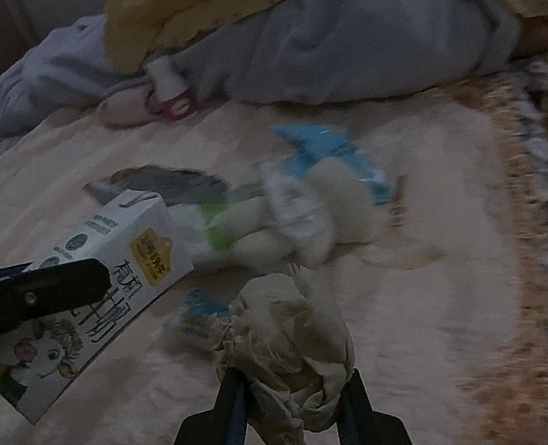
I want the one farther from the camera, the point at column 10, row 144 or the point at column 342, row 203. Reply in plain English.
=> That's the point at column 10, row 144.
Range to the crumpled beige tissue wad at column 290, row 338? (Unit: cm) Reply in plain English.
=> Close to 10.3 centimetres.
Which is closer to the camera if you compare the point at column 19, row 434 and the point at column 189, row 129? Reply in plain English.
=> That's the point at column 19, row 434.
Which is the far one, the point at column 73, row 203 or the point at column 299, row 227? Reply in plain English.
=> The point at column 73, row 203 lies farther out.
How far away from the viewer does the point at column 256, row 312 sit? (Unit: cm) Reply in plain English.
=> The point at column 256, row 312 sits about 11.5 centimetres away.
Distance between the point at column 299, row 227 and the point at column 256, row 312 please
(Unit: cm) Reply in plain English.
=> Around 13.7 centimetres, point to point.
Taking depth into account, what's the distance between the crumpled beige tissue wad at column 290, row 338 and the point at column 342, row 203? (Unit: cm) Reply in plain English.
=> ~18.6 centimetres
